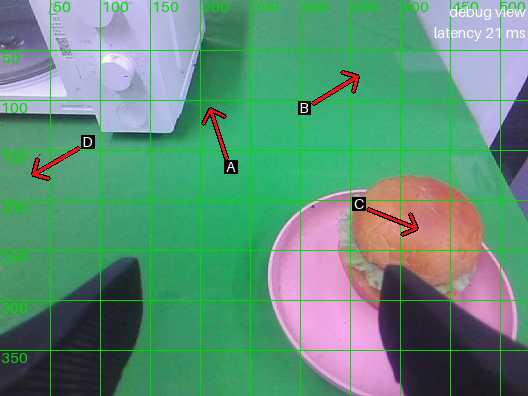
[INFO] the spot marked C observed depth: 28.7 centimetres.
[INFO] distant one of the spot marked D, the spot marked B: The spot marked B.
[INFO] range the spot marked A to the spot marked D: 23.2 centimetres.
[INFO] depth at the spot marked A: 57.1 centimetres.
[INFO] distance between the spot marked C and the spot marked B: 38.5 centimetres.
